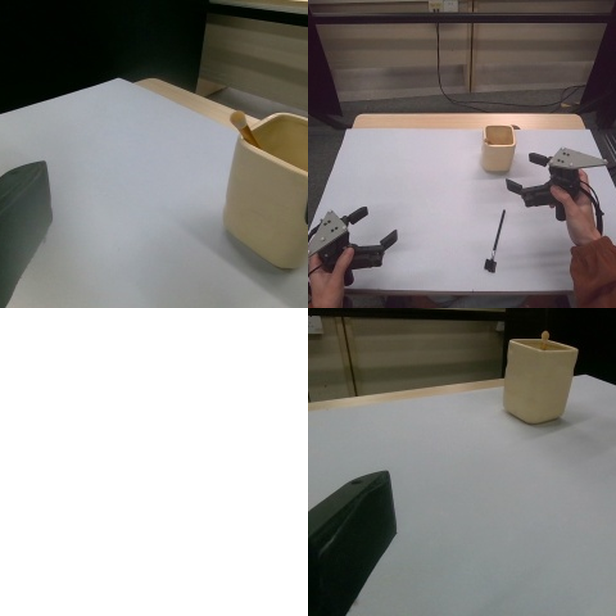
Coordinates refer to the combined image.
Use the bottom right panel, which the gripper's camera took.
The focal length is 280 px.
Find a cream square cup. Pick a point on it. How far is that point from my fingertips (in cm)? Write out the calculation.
Where the fingertips would meet: at (523, 480), depth ~ 11.4 cm
Cream square cup: at (539, 380), depth ~ 38.4 cm
Forward = object depth - fingertip depth = 38.4 - 11.4 = 27.0 cm
Right of the fingertips ~ 4.6 cm
Down from the fingertips ~ -12.0 cm
Straight-line distance = sqrt(forward**2 + right**2 + down**2) = sqrt(27.0**2 + 4.6**2 + (-12.0)**2) = 29.9 cm
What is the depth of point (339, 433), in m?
0.348
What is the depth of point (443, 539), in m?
0.222
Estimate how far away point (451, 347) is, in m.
1.631
